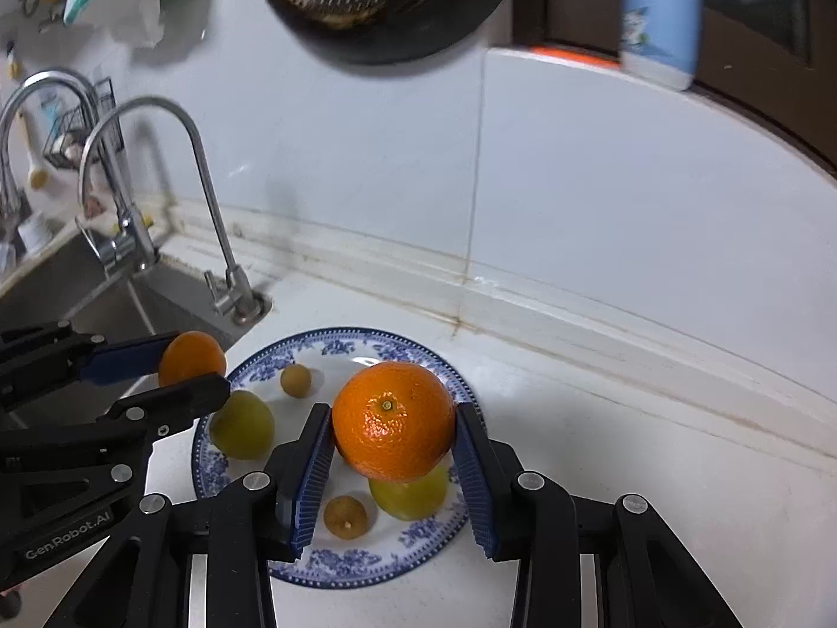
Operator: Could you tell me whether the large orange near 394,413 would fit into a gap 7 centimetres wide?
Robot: Yes
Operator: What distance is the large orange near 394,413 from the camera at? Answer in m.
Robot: Approx. 0.102 metres
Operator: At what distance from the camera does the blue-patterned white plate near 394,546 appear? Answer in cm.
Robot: Approx. 18.9 centimetres
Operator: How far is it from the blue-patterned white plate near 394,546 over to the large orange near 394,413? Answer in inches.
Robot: Approx. 5.6 inches
